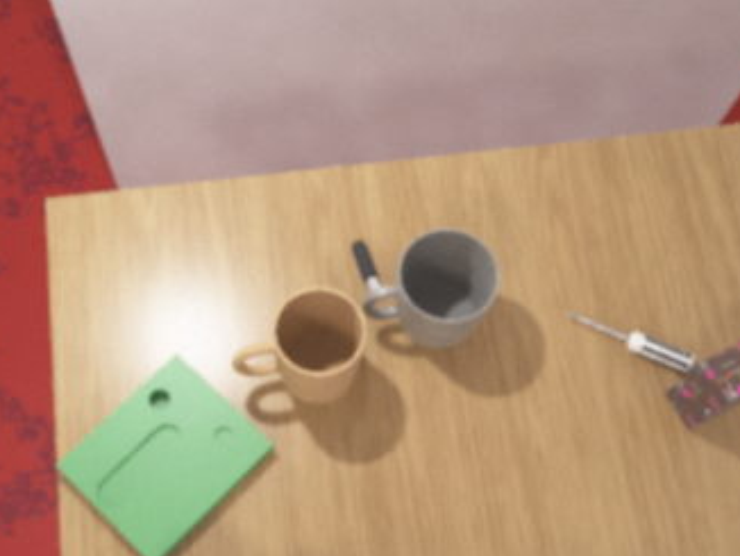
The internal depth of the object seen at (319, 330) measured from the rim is 0.09 m.
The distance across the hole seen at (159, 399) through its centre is 0.02 m.
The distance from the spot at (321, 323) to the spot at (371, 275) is 0.07 m.
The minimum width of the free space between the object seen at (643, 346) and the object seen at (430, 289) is 0.08 m.
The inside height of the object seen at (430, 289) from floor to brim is 0.08 m.
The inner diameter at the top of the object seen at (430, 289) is 0.08 m.
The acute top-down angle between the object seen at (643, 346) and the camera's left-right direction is 24 deg.
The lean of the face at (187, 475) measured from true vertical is 90 deg.
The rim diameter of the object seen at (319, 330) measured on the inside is 0.07 m.
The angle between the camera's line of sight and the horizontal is 67 deg.
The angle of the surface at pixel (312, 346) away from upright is 89 deg.
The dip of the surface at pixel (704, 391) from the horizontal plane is 90 deg.
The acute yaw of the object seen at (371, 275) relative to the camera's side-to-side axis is 70 deg.
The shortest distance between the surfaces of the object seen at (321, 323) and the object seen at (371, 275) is 0.05 m.
